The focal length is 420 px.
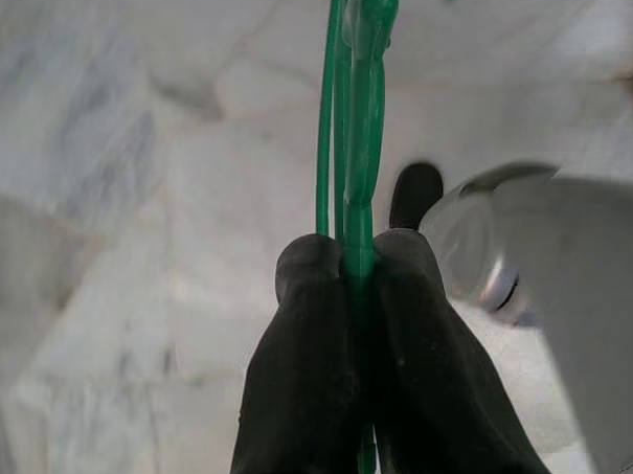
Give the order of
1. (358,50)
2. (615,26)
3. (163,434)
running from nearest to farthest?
(358,50), (615,26), (163,434)

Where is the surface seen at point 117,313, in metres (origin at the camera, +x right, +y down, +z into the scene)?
(-0.314, 0.121, 0.664)

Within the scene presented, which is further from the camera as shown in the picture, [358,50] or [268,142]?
[268,142]

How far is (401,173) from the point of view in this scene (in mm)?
602

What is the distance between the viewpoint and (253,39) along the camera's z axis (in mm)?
591

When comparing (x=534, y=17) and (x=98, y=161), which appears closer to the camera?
(x=534, y=17)

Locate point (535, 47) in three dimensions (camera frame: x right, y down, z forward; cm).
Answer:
(30.0, -26.0, 56.8)

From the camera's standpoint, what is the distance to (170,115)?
0.616 meters

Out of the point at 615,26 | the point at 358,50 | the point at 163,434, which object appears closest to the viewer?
the point at 358,50

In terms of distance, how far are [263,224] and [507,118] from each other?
1.248 feet

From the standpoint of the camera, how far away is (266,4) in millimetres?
582

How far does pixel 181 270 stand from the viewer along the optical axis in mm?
647

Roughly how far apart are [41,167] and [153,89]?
21.6cm

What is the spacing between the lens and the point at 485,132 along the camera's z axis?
58.7 centimetres

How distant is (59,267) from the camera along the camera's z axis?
661mm

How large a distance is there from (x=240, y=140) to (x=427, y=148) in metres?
0.270

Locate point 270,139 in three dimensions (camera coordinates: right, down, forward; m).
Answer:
(-0.066, -0.141, 0.610)

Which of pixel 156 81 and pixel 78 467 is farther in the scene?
pixel 78 467

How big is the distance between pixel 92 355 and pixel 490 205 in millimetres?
664

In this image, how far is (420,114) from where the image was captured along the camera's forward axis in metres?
0.589

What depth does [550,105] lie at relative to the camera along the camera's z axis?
57.8 centimetres

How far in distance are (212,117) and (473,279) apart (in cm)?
47.0

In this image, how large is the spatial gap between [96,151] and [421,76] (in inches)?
19.26
